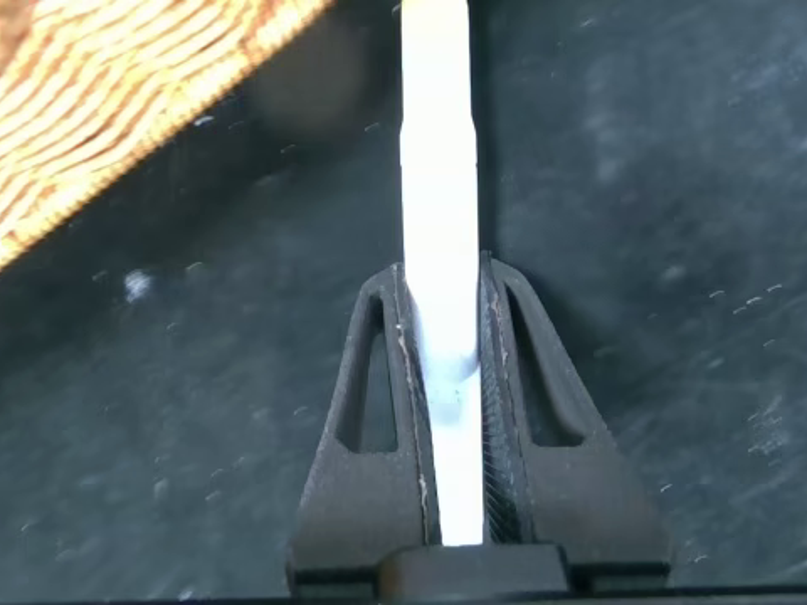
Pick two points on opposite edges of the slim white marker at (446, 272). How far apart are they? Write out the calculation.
Actual size: about 1.4 cm
Edges: (403, 274), (477, 271)
Apparent size = sqrt((477 - 403)^2 + (274 - 271)^2) = 74 px
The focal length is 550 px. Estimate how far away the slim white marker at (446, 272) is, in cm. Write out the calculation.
Distance from the camera = focal length * actual size / apparent size = 550 * 1.4 / 74 = 10.4 cm
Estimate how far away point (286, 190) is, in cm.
12.5
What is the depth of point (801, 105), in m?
0.116
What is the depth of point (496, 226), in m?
0.123
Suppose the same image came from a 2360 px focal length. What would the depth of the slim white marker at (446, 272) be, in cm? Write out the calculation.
Distance from the camera = focal length * actual size / apparent size = 2360 * 1.4 / 74 = 44.6 cm
